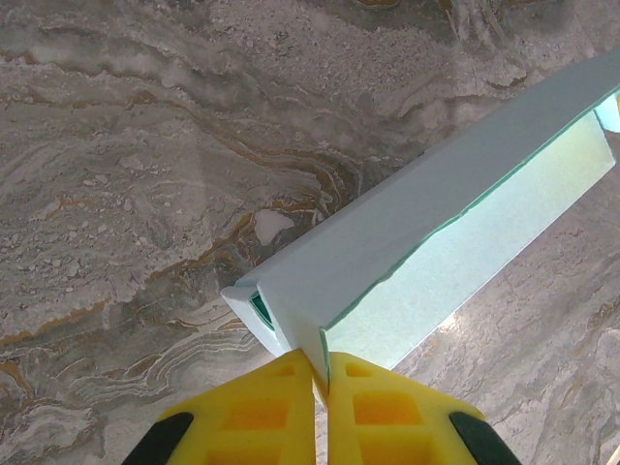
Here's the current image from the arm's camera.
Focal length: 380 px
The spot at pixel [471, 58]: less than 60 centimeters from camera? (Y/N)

Y

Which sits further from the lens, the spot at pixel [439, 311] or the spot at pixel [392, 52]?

spot at pixel [392, 52]

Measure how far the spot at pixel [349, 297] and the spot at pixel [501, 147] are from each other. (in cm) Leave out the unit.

7.3

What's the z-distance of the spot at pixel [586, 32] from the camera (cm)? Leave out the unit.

30.7

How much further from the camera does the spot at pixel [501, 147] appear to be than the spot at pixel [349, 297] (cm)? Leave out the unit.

3.2

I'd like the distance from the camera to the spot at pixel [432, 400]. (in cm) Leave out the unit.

6.6

